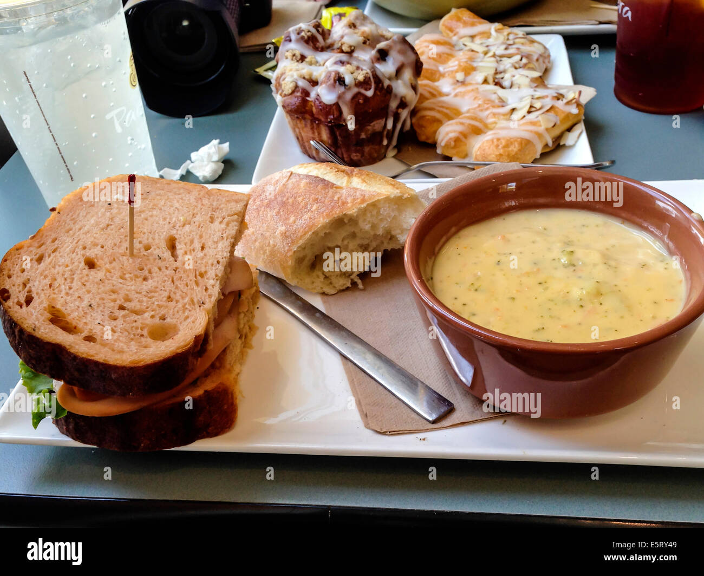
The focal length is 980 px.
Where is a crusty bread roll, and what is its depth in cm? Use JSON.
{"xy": [323, 222], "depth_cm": 48.4}
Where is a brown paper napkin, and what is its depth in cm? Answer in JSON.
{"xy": [403, 341], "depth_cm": 45.6}
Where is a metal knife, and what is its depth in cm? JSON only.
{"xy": [359, 352], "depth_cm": 44.8}
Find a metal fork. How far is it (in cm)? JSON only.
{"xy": [445, 163], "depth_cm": 58.3}
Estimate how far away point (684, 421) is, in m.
0.405
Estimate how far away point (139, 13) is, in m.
0.649
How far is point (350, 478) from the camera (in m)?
0.415
